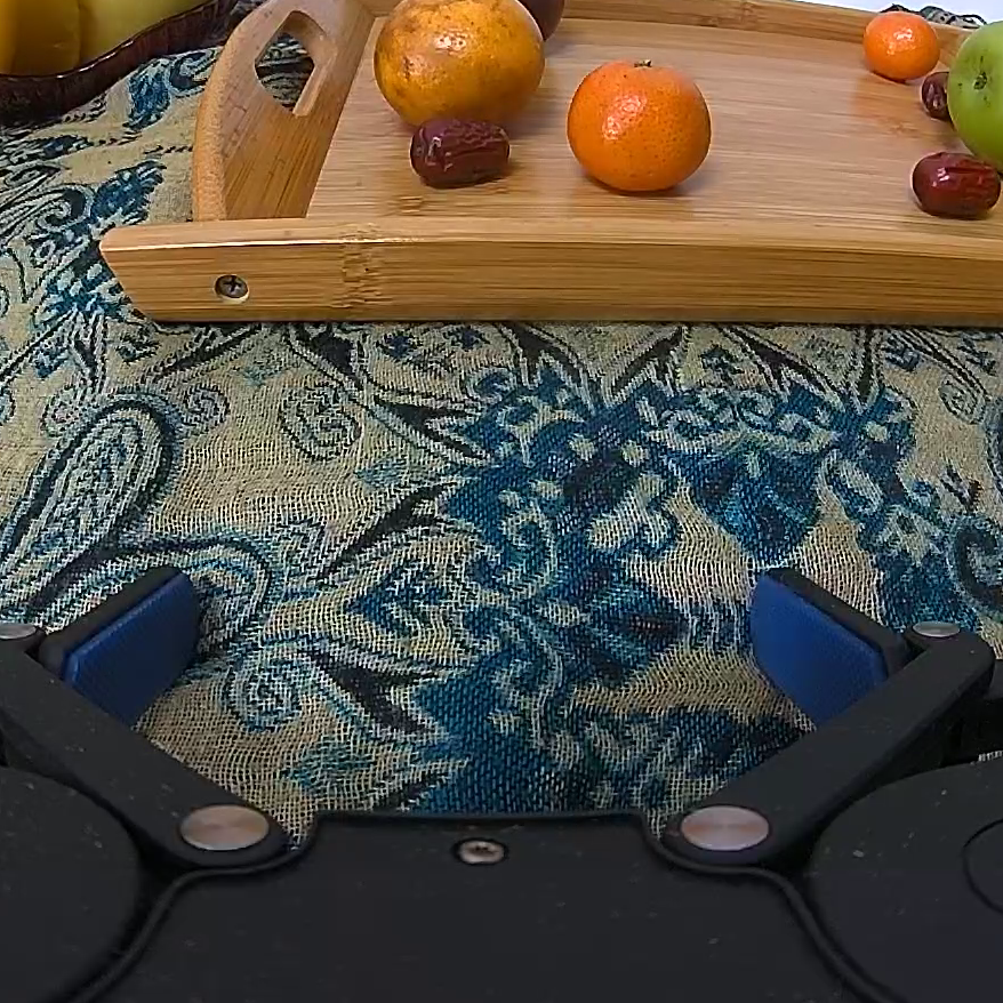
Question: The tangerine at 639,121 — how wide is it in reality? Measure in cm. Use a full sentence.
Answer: Side to side, the width of the tangerine at 639,121 is about 4.2 centimeters.

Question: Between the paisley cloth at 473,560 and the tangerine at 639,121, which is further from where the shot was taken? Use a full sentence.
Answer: From the camera's viewpoint, the farther of the tangerine at 639,121 and the paisley cloth at 473,560 is the tangerine.

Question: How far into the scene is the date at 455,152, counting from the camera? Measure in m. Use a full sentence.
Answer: The distance between the lens and the date at 455,152 is 0.238 meters.

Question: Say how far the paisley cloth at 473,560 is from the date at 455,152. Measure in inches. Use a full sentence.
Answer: Between the paisley cloth at 473,560 and the date at 455,152, the distance is 5.0 inches.

